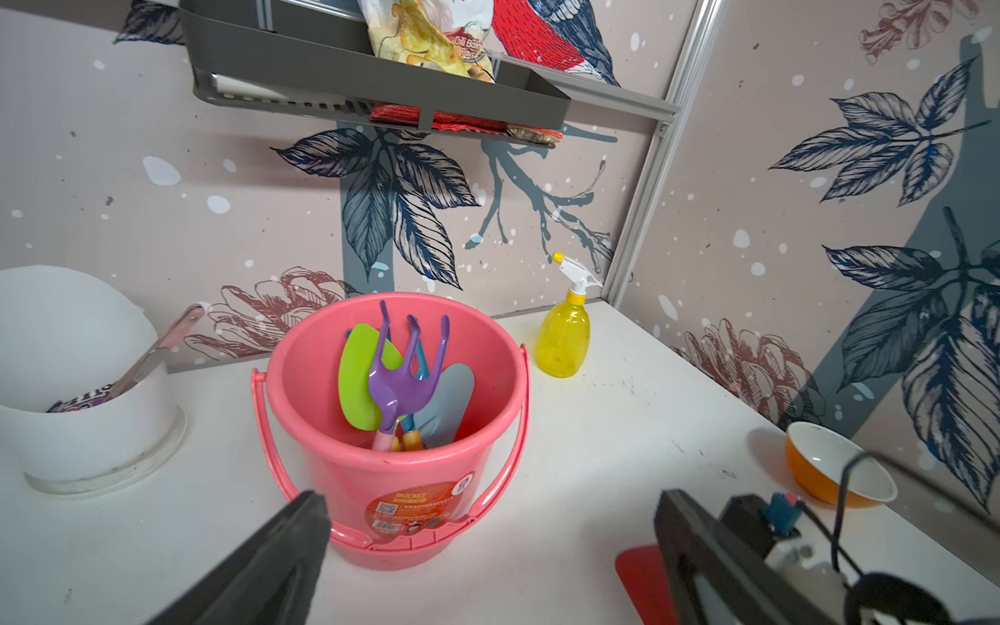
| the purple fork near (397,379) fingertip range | 0.264 meters |
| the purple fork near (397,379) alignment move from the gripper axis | 0.093 meters left; 0.127 meters down |
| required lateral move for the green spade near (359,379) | Left |
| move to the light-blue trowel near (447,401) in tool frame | 0.052 meters left; 0.180 meters down; 0.244 meters forward |
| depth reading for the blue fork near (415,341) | 0.346 meters |
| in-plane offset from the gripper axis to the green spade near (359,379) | 0.133 meters left; 0.131 meters down |
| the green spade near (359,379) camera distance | 0.349 meters |
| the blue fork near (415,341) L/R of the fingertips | Left |
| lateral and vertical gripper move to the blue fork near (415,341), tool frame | 0.077 meters left; 0.098 meters down |
